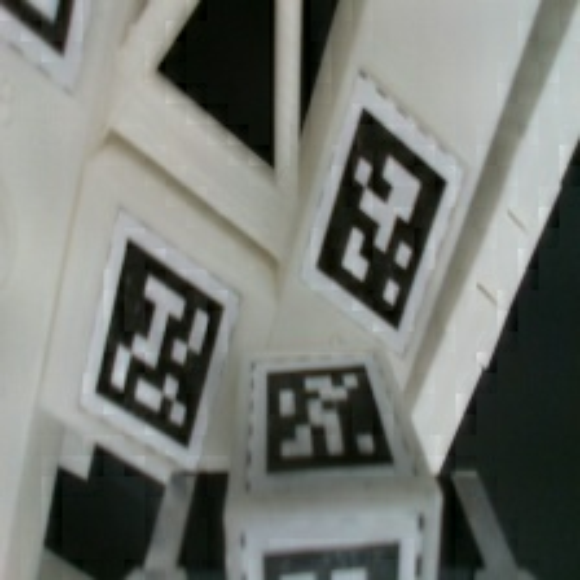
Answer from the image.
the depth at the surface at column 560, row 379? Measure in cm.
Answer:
Approximately 20.2 cm.
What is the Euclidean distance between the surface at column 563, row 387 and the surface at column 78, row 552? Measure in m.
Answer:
Best guess: 0.242 m.
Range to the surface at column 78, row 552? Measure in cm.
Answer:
I'd say 20.0 cm.
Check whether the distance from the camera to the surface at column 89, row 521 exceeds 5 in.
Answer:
Yep.
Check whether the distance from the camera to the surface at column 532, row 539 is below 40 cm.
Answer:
Yep.
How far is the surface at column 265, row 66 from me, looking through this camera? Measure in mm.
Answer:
About 160 mm from the camera.
